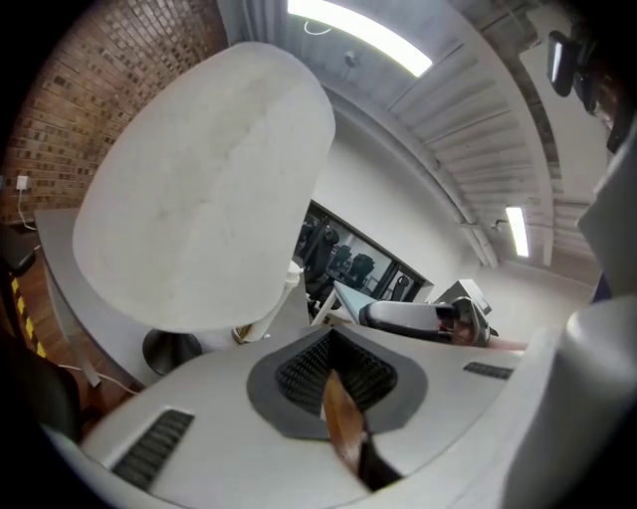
Q1. Need depth of point column 443, row 166 from the camera.
A1. 1.86 meters

Q2. What's the camera depth reading for point column 401, row 237?
A2. 2.38 meters

Q3. Is point column 343, row 145 in front of point column 447, row 186, as seen from the camera? Answer yes or no.
A3. No

Q4. Estimate the distance between the camera and point column 435, row 209.
A4. 2.42 meters

